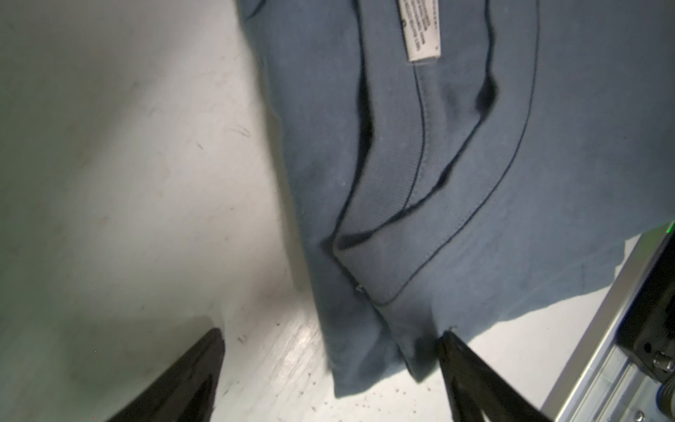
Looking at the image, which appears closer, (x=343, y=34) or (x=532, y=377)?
(x=343, y=34)

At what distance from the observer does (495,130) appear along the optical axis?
10.0 cm

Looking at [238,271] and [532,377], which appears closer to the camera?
[238,271]

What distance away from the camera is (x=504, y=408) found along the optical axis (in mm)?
61

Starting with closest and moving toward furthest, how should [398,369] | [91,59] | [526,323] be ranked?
[91,59] < [398,369] < [526,323]

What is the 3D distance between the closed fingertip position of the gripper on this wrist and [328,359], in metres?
0.02

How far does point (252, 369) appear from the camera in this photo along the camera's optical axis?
0.337 ft

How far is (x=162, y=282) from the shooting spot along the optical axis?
0.09 metres

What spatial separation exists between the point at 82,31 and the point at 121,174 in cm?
4.3

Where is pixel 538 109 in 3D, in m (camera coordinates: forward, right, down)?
(0.107, 0.093, -0.041)

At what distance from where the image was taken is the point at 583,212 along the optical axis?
0.401 ft

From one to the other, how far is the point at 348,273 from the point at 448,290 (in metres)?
0.05

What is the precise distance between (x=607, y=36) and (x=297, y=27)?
150 millimetres

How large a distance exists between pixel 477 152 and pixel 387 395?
120 mm

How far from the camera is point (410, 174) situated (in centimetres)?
9.4

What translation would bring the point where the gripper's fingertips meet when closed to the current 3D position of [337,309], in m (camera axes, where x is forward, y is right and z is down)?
(0.004, 0.001, -0.010)

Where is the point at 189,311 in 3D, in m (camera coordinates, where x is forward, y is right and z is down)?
(0.093, -0.057, 0.038)

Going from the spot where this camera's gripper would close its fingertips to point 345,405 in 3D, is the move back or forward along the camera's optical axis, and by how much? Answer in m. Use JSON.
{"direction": "forward", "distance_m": 0.022}

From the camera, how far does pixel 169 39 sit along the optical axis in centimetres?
8.0

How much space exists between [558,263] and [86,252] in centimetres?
20.9

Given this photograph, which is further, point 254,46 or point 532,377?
point 532,377

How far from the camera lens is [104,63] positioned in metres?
0.08

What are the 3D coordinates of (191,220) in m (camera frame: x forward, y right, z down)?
(0.089, -0.054, 0.005)

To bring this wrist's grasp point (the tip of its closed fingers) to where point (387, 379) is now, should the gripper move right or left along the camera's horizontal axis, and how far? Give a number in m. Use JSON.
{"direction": "right", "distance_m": 0.027}

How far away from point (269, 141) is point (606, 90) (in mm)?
168

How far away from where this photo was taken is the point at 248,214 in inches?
3.72

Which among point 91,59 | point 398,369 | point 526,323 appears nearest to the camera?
point 91,59
